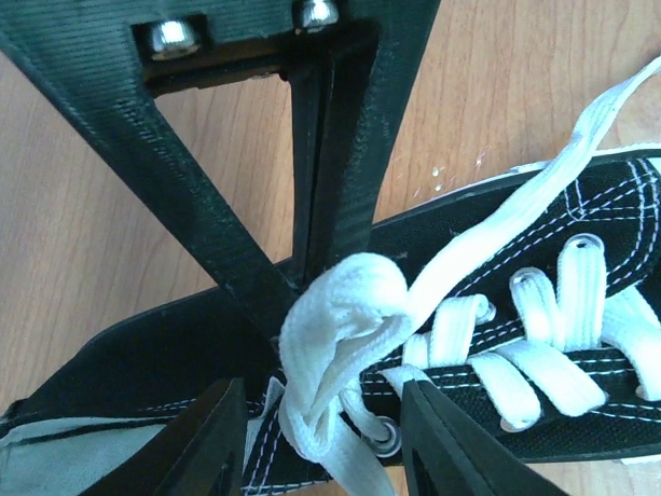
depth reading for pixel (193, 143) ... 19.3 cm
sensor-to-pixel (221, 492) distance ... 8.4 cm
camera depth of pixel (411, 445) ... 8.8 cm
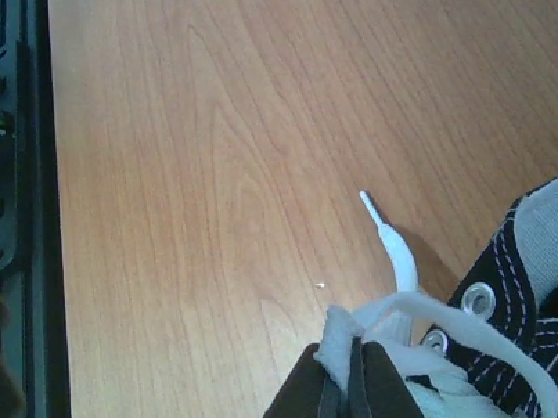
depth reading for pixel (175, 271) ... 27.1 cm
sensor-to-pixel (385, 388) distance ... 7.1 cm
camera depth of pixel (366, 241) ... 21.4 cm
